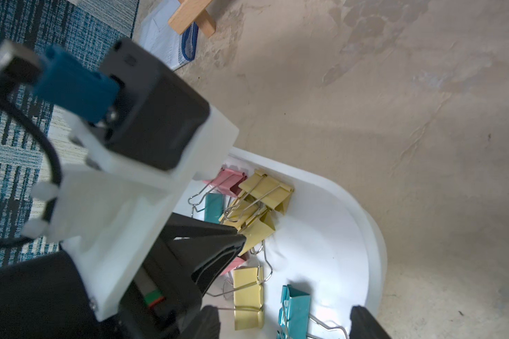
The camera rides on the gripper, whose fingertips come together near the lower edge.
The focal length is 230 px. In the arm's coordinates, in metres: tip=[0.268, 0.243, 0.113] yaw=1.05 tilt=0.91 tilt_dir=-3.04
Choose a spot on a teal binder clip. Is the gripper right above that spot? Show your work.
Teal binder clip: pixel (295, 299)
Where the gripper would land: (365, 288)
Error right in the image ~ -0.054 m
Error up in the image ~ -0.011 m
Image right, in the arm's axes = (cos(yaw), sin(yaw)) = (cos(1.05), sin(1.05)) = (0.498, 0.867)
Image up, in the arm's axes = (-sin(yaw), cos(yaw)) = (-0.867, 0.498)
Move = error right * image right + error up * image up = -0.054 * (0.498, 0.867) + (-0.011) * (-0.867, 0.498) = (-0.017, -0.052) m
Target = tip + move = (0.268, 0.243) + (-0.017, -0.052) = (0.251, 0.191) m
Length of the move = sqrt((-0.017)**2 + (-0.052)**2) = 0.055 m
Lined up (within 0.02 m)? 0.055 >= 0.02, so no
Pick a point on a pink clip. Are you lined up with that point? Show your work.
Pink clip: pixel (228, 179)
Where the gripper would land: (365, 288)
Error right in the image ~ -0.137 m
Error up in the image ~ 0.094 m
Image right, in the arm's axes = (cos(yaw), sin(yaw)) = (cos(1.05), sin(1.05)) = (0.498, 0.867)
Image up, in the arm's axes = (-sin(yaw), cos(yaw)) = (-0.867, 0.498)
Move = error right * image right + error up * image up = -0.137 * (0.498, 0.867) + 0.094 * (-0.867, 0.498) = (-0.150, -0.072) m
Target = tip + move = (0.268, 0.243) + (-0.150, -0.072) = (0.118, 0.171) m
Length of the move = sqrt((-0.150)**2 + (-0.072)**2) = 0.166 m
Lined up (within 0.02 m)? 0.166 >= 0.02, so no
